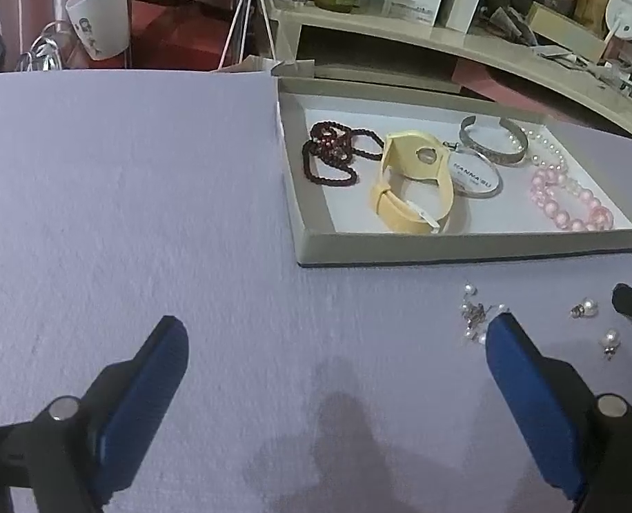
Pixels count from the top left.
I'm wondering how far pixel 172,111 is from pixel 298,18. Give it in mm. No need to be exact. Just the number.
395
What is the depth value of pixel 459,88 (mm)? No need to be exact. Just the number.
767
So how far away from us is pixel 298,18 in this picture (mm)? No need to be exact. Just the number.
605
